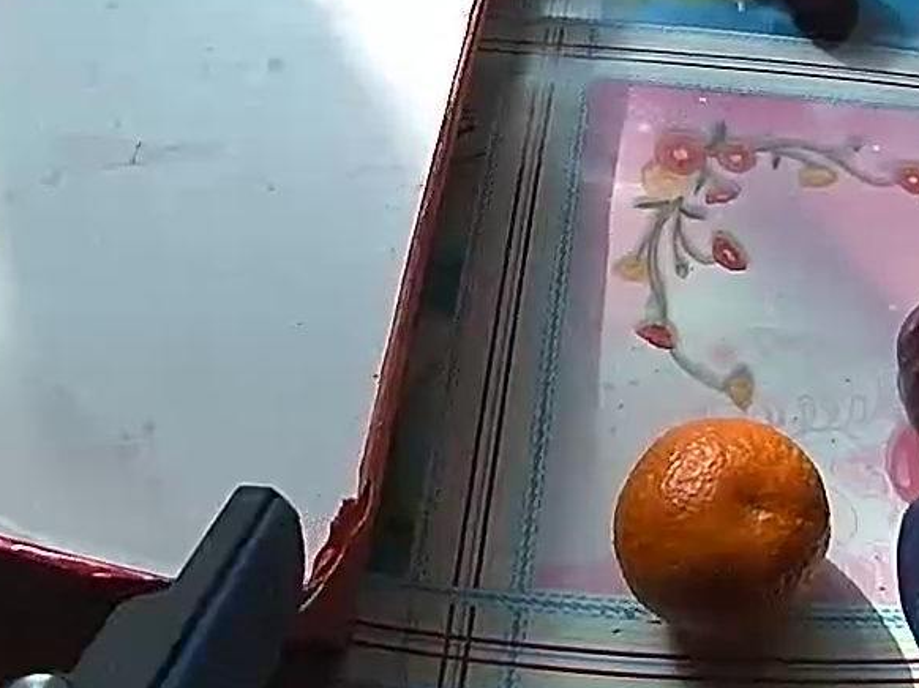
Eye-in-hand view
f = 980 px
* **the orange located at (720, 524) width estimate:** 3.2cm.
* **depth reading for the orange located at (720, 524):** 14.3cm.
